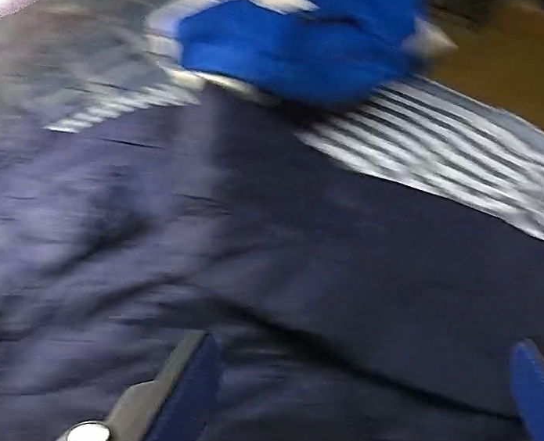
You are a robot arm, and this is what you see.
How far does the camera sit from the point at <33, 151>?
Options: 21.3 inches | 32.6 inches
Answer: 21.3 inches
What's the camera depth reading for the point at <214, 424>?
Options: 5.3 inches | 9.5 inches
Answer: 9.5 inches
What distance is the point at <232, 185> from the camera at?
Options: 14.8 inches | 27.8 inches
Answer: 14.8 inches
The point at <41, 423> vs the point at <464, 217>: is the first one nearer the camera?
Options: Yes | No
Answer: Yes
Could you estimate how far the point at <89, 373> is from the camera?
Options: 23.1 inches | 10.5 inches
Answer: 10.5 inches
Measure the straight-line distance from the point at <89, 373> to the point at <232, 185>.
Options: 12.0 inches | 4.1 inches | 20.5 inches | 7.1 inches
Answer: 7.1 inches
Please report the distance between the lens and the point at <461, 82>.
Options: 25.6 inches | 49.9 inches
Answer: 49.9 inches
